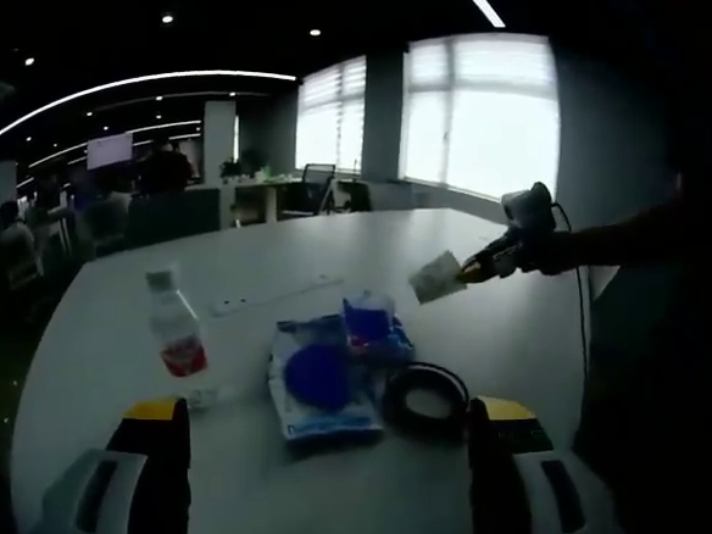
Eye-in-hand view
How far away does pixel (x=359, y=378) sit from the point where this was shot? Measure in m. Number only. 0.316
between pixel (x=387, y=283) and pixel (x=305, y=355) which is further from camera pixel (x=387, y=283)
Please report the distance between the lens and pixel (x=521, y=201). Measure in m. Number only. 0.303
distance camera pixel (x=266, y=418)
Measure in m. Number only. 0.254
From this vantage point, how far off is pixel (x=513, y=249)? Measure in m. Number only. 0.335
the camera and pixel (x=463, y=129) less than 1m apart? No.
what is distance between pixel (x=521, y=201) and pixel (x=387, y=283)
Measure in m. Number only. 0.341
